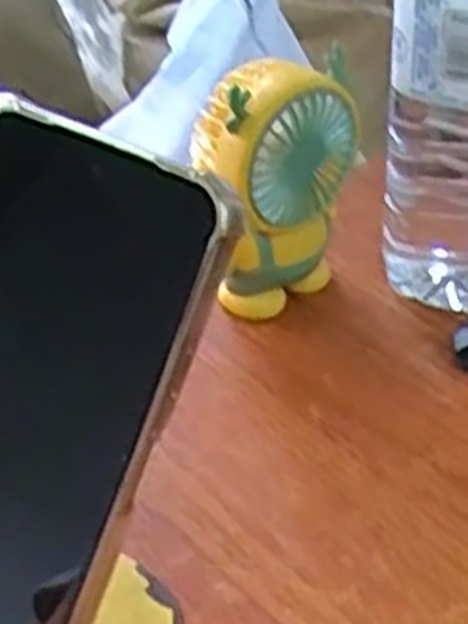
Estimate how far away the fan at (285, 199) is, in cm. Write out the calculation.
Opposite edges: (295, 62), (236, 317)
True size: about 11.0 cm
Apparent size = sqrt((295 - 236)^2 + (317 - 62)^2) = 262 px
Focal length: about 1110 px
Depth = focal length * true size / apparent size = 1110 * 11.0 / 262 = 46.6 cm
